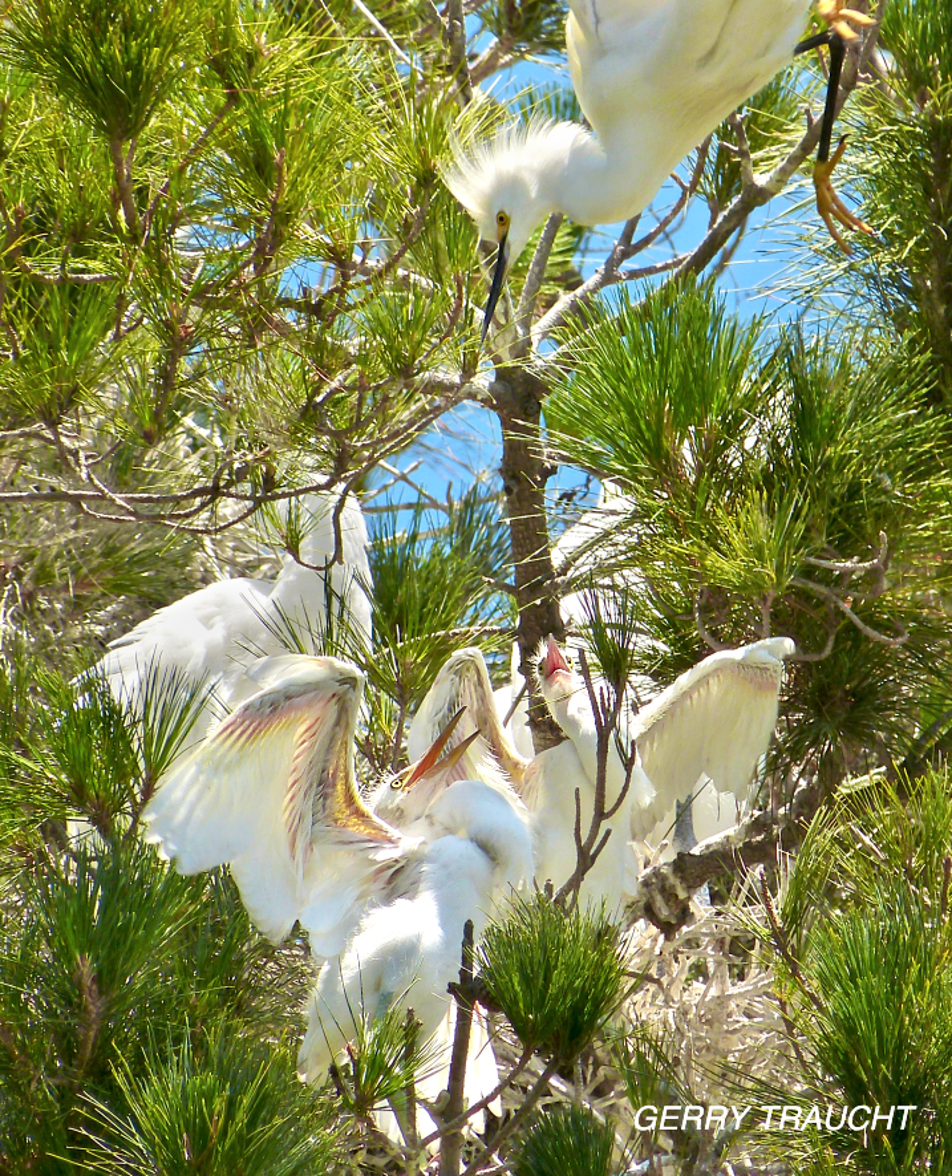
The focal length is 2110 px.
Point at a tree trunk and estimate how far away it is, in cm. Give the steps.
Pixel: (527, 530)
Edges: (517, 368), (543, 747)
Span in the image = sqrt((543 - 517)^2 + (747 - 368)^2) = 380 px
Real span ≈ 29.9 cm
Distance from the camera = focal length * real span / span in the image = 2110 * 29.9 / 380 = 166.0 cm
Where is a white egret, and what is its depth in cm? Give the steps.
Pixel: (336, 851)
Edges: (225, 720), (452, 978)
Span in the image = sqrt((452 - 225)^2 + (978 - 720)^2) = 344 px
Real span ≈ 24.2 cm
Distance from the camera = focal length * real span / span in the image = 2110 * 24.2 / 344 = 148.4 cm
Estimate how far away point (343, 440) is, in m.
1.38
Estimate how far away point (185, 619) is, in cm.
181.5
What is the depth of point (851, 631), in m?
1.49
